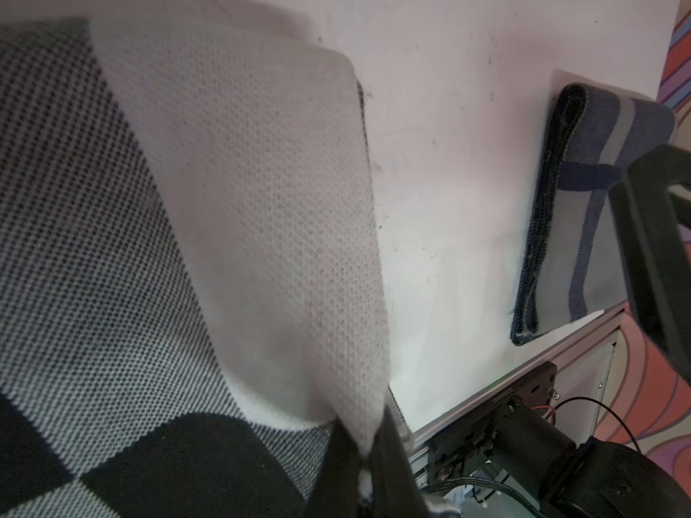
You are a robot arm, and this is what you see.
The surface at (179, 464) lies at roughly 0.135 m from the camera.
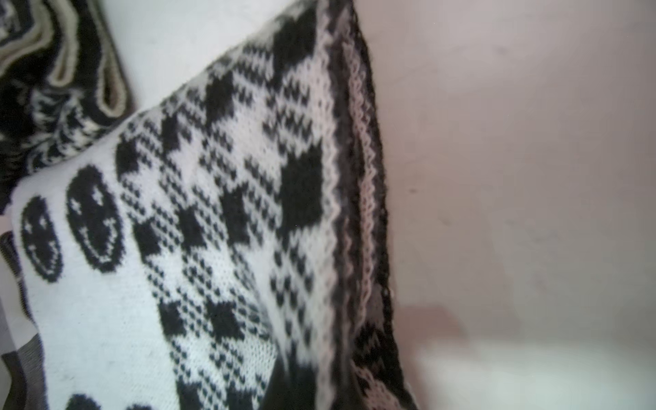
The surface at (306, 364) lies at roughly 0.063 m from the camera.
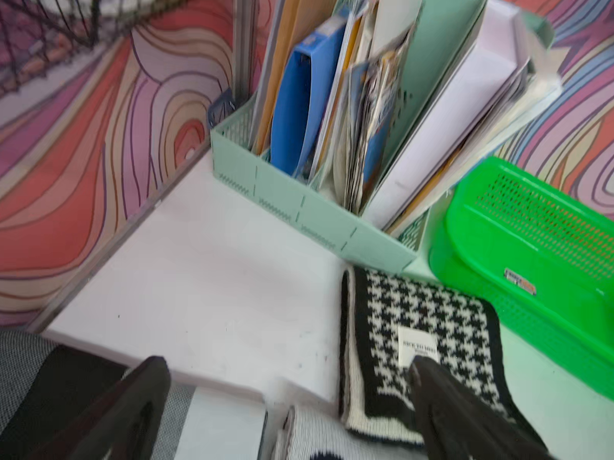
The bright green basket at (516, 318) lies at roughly 0.385 m from the camera.
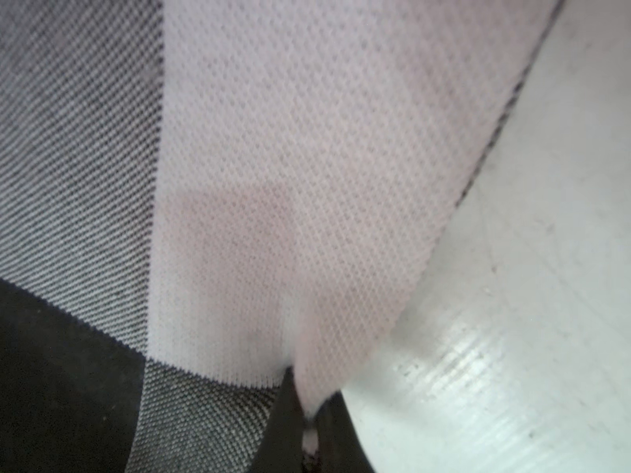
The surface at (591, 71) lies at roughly 0.064 m from the camera.
